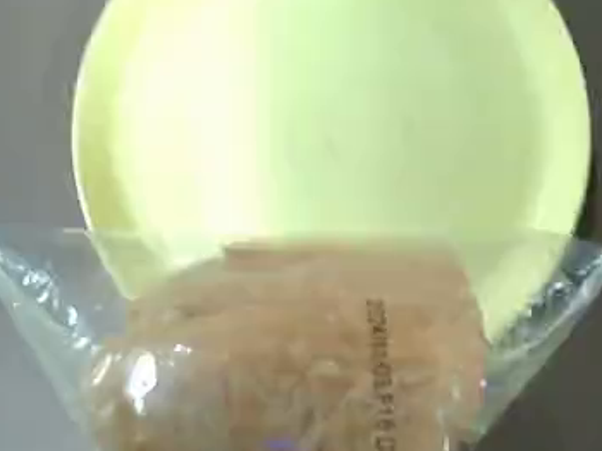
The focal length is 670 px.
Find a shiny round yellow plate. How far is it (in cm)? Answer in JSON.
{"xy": [329, 57], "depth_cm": 25.2}
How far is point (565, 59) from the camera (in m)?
0.241
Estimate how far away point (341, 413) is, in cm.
12.0
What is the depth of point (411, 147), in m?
0.253
